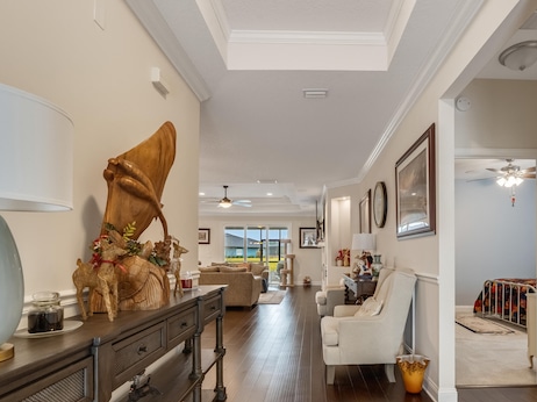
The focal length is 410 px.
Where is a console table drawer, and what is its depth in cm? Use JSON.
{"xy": [138, 351], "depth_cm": 154.7}
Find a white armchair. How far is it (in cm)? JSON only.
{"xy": [370, 327], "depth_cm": 284.9}
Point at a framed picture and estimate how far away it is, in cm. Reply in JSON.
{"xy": [416, 188], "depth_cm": 300.7}
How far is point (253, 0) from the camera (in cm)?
232.3
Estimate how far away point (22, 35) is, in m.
1.471
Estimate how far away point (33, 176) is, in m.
1.098
